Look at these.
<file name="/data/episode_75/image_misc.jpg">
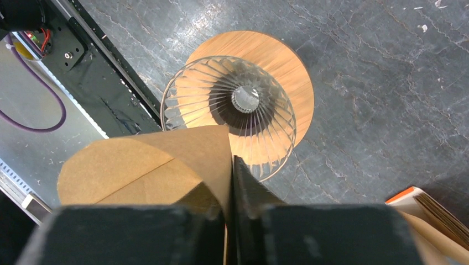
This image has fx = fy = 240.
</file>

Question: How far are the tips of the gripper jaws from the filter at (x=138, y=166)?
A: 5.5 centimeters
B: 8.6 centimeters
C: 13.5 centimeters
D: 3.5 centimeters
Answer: A

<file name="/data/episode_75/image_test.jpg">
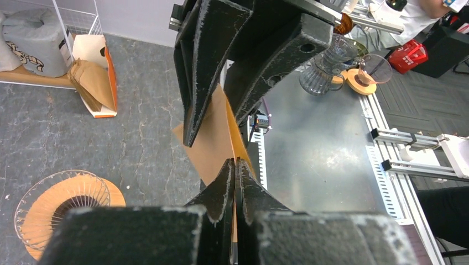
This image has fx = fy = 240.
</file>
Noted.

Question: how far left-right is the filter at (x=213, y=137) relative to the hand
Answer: left by 1.6 centimeters

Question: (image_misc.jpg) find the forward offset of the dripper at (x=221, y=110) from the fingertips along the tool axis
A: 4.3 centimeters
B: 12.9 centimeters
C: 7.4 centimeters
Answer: C

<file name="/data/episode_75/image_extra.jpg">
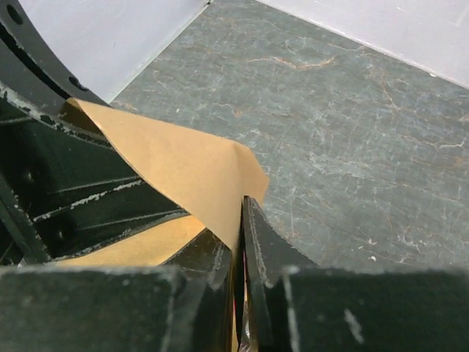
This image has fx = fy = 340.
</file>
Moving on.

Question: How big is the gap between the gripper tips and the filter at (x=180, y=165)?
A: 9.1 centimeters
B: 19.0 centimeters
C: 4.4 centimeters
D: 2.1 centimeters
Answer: C

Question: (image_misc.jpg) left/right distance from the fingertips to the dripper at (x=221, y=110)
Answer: left by 0.8 centimeters

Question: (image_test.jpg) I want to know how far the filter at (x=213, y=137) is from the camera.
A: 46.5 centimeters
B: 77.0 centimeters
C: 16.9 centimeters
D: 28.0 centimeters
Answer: C

